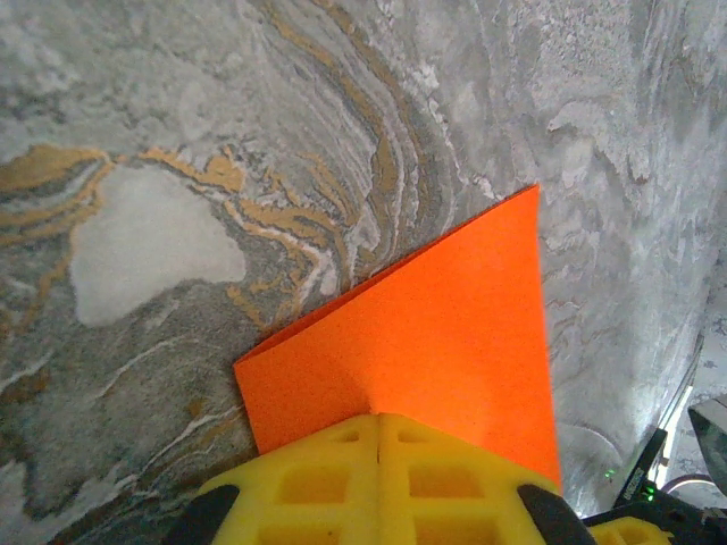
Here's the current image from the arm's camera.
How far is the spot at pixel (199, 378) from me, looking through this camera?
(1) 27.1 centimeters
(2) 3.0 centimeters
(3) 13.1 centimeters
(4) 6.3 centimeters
4
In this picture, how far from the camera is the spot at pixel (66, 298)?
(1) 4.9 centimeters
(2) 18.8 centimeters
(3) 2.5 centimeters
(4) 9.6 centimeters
1
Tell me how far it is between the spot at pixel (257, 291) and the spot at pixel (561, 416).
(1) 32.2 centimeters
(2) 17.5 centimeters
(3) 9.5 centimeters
2
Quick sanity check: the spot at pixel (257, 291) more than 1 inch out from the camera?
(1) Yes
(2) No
1
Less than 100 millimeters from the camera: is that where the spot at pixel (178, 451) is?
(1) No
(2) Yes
2
